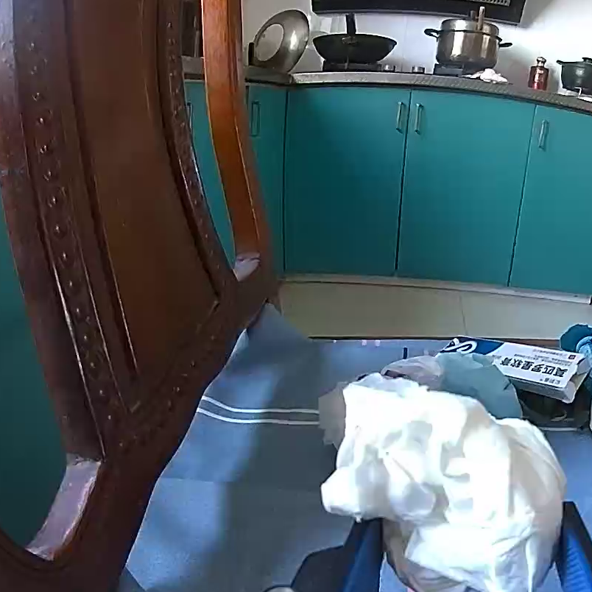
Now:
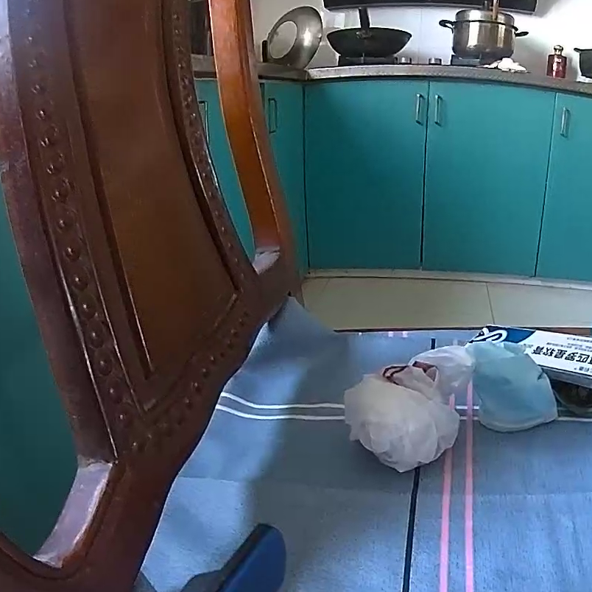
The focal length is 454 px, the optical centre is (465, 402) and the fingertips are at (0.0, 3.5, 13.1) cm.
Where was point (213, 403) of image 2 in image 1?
[194, 407]
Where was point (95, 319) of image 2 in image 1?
[86, 323]
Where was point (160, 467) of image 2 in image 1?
[144, 467]
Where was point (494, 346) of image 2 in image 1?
[463, 357]
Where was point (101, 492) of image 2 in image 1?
[89, 489]
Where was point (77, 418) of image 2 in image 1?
[67, 417]
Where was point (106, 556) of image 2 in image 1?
[94, 551]
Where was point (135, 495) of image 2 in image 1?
[122, 494]
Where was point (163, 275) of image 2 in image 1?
[149, 281]
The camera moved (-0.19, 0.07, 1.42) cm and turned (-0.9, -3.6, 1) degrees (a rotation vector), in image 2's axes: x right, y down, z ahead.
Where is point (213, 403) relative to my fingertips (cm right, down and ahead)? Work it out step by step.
In image 1: (194, 407)
Lens distortion: too large to triangulate
Estimated depth ≈ 25.2 cm
Right of the camera ≈ -15.7 cm
Down from the camera ≈ 0.1 cm
From the fingertips = (right, down, depth) - fingertips = (-15.7, 0.1, 25.2) - (0.0, 3.5, 13.1) = (-15.7, -3.4, 12.1) cm
Between the fingers? no
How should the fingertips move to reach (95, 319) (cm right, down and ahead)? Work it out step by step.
In image 1: (86, 323)
Lens distortion: too large to triangulate
Estimated depth ≈ 15.1 cm
Right of the camera ≈ -16.7 cm
Down from the camera ≈ -3.7 cm
From the fingertips = (right, down, depth) - fingertips = (-16.7, -3.7, 15.1) - (0.0, 3.5, 13.1) = (-16.7, -7.2, 2.0) cm
Between the fingers? no
